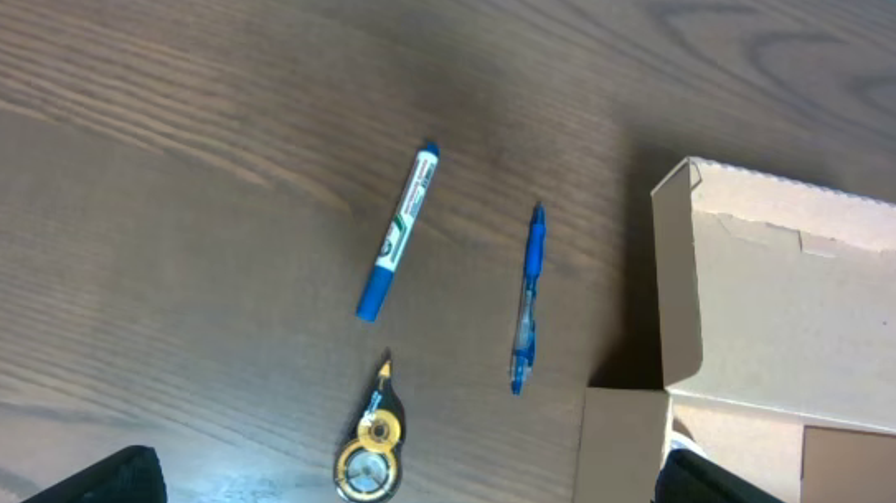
the box located at (794, 259) distance from fingertips:
0.354 m
fingertip plane to the blue pen located at (523, 355):
0.262 m
sideways offset of the blue marker located at (373, 296) from fingertips:
0.022 m to the left
fingertip plane to the blue marker located at (373, 296):
0.267 m
